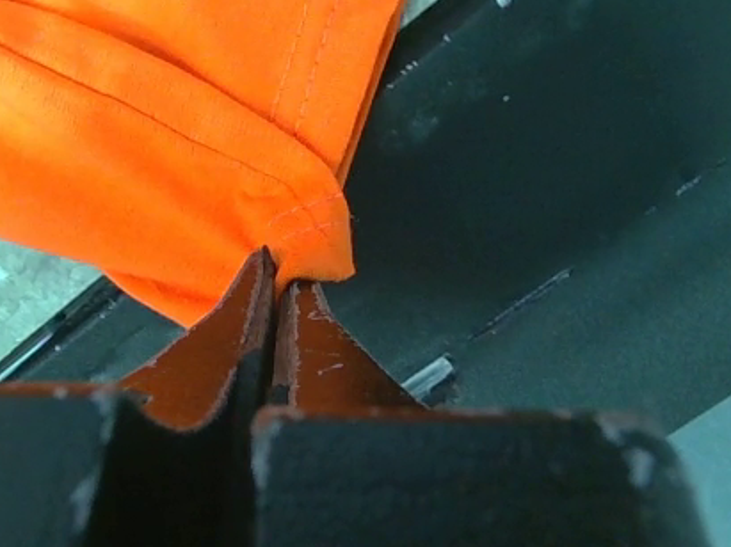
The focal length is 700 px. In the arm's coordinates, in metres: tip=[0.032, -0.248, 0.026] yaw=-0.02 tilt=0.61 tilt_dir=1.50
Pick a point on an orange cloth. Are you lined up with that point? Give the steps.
Orange cloth: at (75, 2)
Spot straight below the gripper: (285, 249)
Offset right in the image ≈ -0.045 m
Offset up in the image ≈ 0.056 m
Image right, in the arm's axes = (cos(yaw), sin(yaw)) = (cos(-0.02), sin(-0.02)) = (1.000, -0.020)
Image up, in the arm's axes = (-sin(yaw), cos(yaw)) = (0.020, 1.000)
Move = offset right × image right + offset up × image up = -0.045 × (1.000, -0.020) + 0.056 × (0.020, 1.000) = (-0.044, 0.057) m
New position = tip + move = (0.032, -0.248) + (-0.044, 0.057) = (-0.012, -0.191) m
Length of the move = √((-0.044)² + 0.057²) = 0.072 m
Lined up (within 0.02 m)? 0.072 ≥ 0.02, so no
